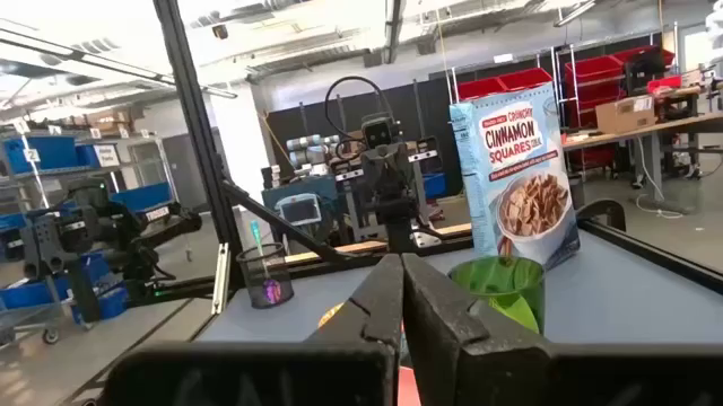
Tell me the end-effector-frame translation to the cup near [503, 280]. Use cm.

right 13.6, then down 15.2, then forward 23.5

